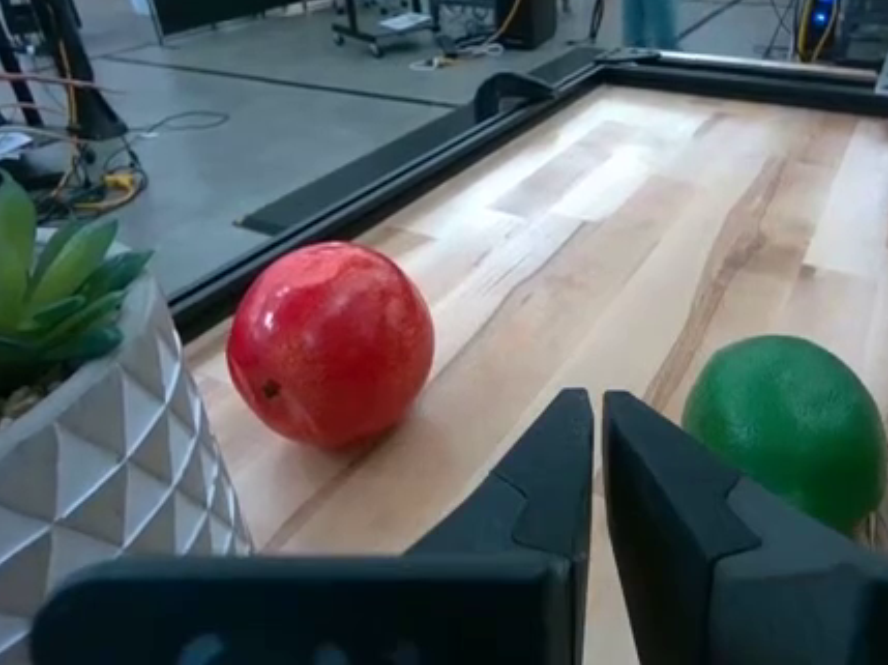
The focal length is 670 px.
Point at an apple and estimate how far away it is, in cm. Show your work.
Pixel: (330, 340)
Opposite edges: (285, 435), (377, 252)
Size in the image = sqrt((377 - 285)^2 + (435 - 252)^2) = 205 px
True size: about 8.1 cm
Depth = focal length * true size / size in the image = 670 * 8.1 / 205 = 26.5 cm
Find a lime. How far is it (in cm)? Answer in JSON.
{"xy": [785, 431], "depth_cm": 20.8}
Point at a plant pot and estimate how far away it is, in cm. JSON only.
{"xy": [23, 469], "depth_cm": 13.7}
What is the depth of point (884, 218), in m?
0.469
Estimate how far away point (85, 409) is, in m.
0.148
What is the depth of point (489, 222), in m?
0.468
